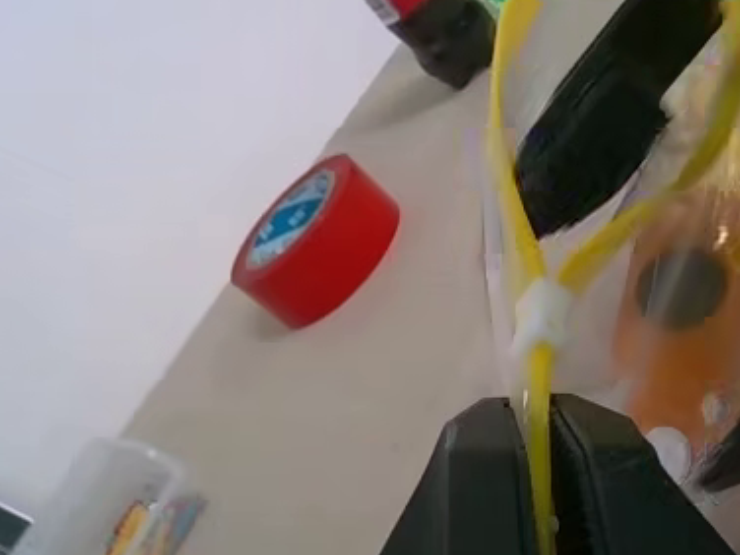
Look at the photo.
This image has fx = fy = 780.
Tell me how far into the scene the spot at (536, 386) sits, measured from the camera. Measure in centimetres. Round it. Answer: 9 centimetres or so.
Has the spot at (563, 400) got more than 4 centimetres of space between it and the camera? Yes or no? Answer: Yes
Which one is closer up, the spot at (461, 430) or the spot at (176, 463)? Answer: The spot at (461, 430) is closer to the camera.
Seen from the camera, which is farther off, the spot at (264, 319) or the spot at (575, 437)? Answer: Probably the spot at (264, 319).
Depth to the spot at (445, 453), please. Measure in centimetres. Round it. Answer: 8 centimetres or so.
